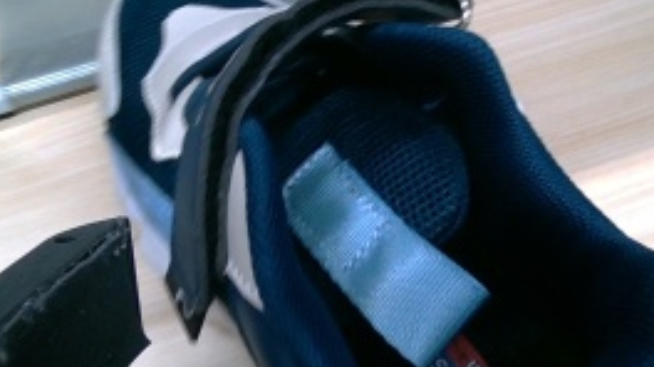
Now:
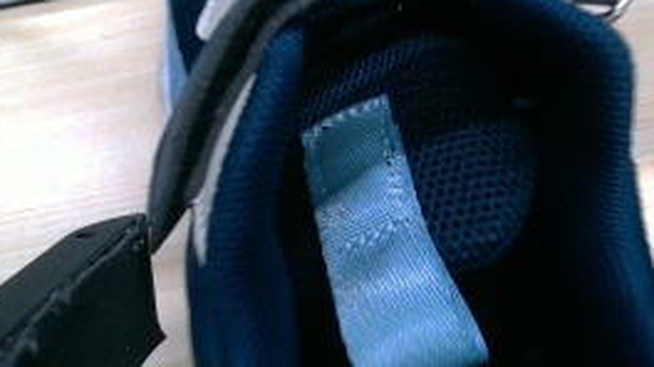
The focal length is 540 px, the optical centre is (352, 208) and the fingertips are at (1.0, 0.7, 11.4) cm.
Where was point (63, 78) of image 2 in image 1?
[6, 185]
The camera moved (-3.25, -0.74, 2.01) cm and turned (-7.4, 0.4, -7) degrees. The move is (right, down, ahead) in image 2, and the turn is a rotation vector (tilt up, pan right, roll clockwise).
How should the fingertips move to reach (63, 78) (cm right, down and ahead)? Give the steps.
Match in image 1: (6, 185)
Lens distortion: small
Corrected for the turn = (6, 185) rotated by (7.4, -0.4, 7) degrees = (4, 71)
Shift in x = 4 - 63 = -59 px
Pixels from centre = 4 - 352 = -348 px
Depth = (focal length × move right - pixels from centre × move ahead) / shift = (540 × (-3.25) - (-348) × 2.01) / (-59) = (-1755 - (-699.48)) / (-59) = -1055.52 / (-59) = 17.9 cm
Right of the camera = (x - centre x) × depth / focal length = (63 - 352) × 17.9 / 540 = -9.6 cm
Down from the camera = (y - centre y) × depth / focal length = (78 - 208) × 17.9 / 540 = -4.3 cm
From the fingertips = (right, down, depth) - fingertips = (-9.6, -4.3, 17.9) - (1.0, 0.7, 11.4) = (-10.6, -5.0, 6.5) cm
Would the fingertips close on that exact spot? no
